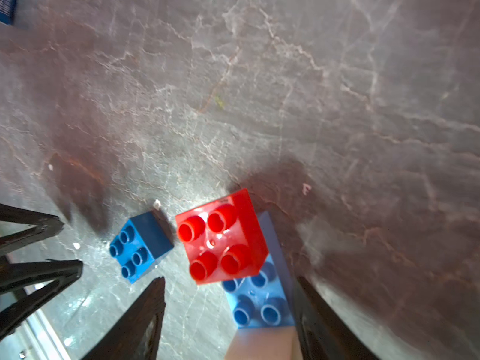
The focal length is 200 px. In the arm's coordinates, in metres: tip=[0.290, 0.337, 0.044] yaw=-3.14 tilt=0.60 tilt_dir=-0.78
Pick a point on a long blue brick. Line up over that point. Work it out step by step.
Long blue brick: at (259, 299)
Where the gripper would land: (236, 280)
Gap right in the image ~ 0.012 m
Gap up in the image ~ -0.007 m
Image right, in the arm's axes = (cos(yaw), sin(yaw)) = (cos(-3.14), sin(-3.14)) = (-1.000, -0.002)
Image up, in the arm's axes = (-sin(yaw), cos(yaw)) = (0.002, -1.000)
Move = gap right * image right + gap up * image up = 0.012 * (-1.000, -0.002) + (-0.007) * (0.002, -1.000) = (-0.012, 0.007) m
New position = tip + move = (0.290, 0.337) + (-0.012, 0.007) = (0.278, 0.344) m
Distance to move = sqrt((-0.012)**2 + 0.007**2) = 0.014 m
Lined up before moving (within 0.02 m)? 0.014 < 0.02, so yes
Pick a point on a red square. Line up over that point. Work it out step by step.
Red square: at (221, 237)
Where the gripper would land: (236, 280)
Gap right in the image ~ -0.002 m
Gap up in the image ~ 0.025 m
Image right, in the arm's axes = (cos(yaw), sin(yaw)) = (cos(-3.14), sin(-3.14)) = (-1.000, -0.002)
Image up, in the arm's axes = (-sin(yaw), cos(yaw)) = (0.002, -1.000)
Move = gap right * image right + gap up * image up = -0.002 * (-1.000, -0.002) + 0.025 * (0.002, -1.000) = (0.002, -0.025) m
New position = tip + move = (0.290, 0.337) + (0.002, -0.025) = (0.292, 0.312) m
Distance to move = sqrt(0.002**2 + (-0.025)**2) = 0.025 m
Lined up before moving (within 0.02 m)? 0.025 >= 0.02, so no
